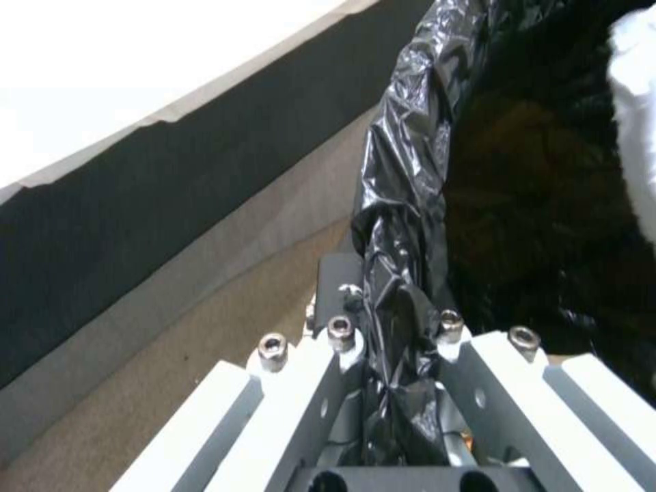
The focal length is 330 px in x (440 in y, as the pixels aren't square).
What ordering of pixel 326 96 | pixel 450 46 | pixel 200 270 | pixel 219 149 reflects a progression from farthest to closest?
pixel 200 270
pixel 326 96
pixel 219 149
pixel 450 46

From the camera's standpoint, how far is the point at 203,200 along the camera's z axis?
13.58 inches

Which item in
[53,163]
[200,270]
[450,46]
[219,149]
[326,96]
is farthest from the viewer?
[200,270]

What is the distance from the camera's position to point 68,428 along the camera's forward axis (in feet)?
1.48

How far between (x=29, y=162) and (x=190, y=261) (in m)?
0.30

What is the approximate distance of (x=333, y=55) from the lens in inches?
14.96

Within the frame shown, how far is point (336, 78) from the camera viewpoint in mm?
408

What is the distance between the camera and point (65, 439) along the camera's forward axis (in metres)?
0.44

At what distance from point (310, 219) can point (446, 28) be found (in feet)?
1.58

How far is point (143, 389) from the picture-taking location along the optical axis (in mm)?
478

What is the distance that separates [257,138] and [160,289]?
24.6cm

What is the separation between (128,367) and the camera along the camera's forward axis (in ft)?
1.61

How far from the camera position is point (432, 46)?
114 mm

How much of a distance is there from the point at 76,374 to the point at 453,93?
0.53m

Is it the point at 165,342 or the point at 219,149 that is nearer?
the point at 219,149

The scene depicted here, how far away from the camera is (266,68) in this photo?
31.2 centimetres

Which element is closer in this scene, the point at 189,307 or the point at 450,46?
the point at 450,46

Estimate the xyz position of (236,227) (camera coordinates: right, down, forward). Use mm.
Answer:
(-140, -27, 518)

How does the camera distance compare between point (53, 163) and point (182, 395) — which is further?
point (182, 395)

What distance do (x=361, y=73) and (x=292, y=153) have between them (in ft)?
0.41

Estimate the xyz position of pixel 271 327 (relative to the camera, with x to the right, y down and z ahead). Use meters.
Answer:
(-0.086, 0.088, 0.521)

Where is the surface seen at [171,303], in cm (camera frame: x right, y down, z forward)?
(-23.4, 5.9, 50.5)

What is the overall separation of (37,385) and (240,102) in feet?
1.23
